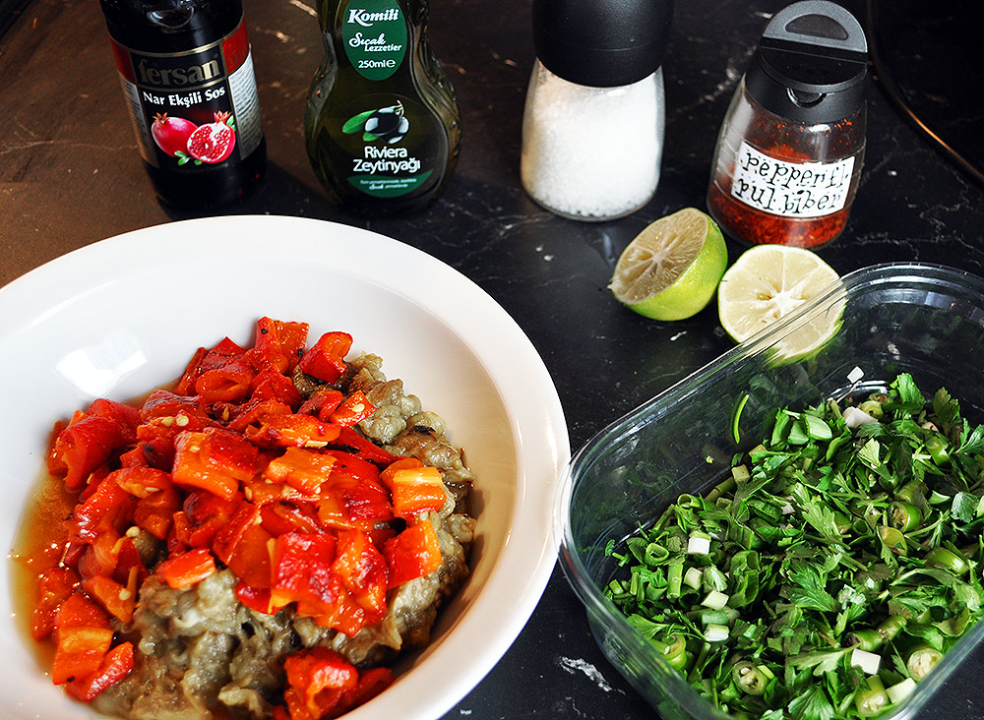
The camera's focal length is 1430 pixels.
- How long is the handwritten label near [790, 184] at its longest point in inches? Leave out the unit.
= 1.9
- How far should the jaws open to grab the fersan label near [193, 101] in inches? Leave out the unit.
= 2.1
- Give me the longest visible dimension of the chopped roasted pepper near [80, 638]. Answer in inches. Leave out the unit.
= 1.1
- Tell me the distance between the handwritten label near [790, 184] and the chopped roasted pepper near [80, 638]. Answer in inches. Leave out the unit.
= 13.1
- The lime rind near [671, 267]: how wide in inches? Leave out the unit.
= 2.0
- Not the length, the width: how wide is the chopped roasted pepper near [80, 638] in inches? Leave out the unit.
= 0.7
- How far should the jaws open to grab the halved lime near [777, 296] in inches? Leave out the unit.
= 2.0
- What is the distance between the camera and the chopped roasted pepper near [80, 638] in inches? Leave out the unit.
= 18.6
